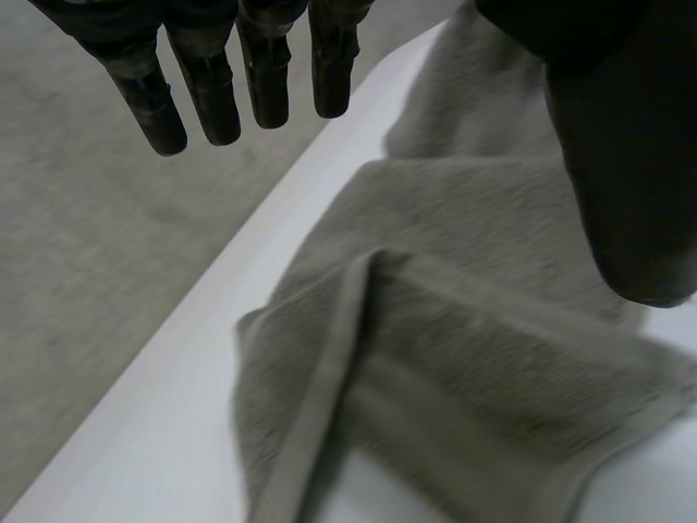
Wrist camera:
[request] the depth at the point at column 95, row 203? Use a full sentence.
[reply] Along the camera's viewing axis, the point at column 95, row 203 is 60.9 centimetres out.
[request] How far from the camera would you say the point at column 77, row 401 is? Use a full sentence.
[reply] The point at column 77, row 401 has a depth from the camera of 58.6 centimetres.
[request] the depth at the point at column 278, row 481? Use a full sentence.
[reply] The distance between the lens and the point at column 278, row 481 is 22.1 centimetres.
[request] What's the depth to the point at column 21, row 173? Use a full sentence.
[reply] The range from the camera to the point at column 21, row 173 is 55.6 centimetres.
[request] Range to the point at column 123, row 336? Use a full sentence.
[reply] In camera coordinates, the point at column 123, row 336 has a depth of 62.6 centimetres.
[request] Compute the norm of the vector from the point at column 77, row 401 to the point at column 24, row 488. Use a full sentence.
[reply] The point at column 24, row 488 lies at a distance from the point at column 77, row 401 of about 11.4 centimetres.
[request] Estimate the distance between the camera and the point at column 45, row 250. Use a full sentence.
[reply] The camera's distance to the point at column 45, row 250 comes out to 56.9 centimetres.
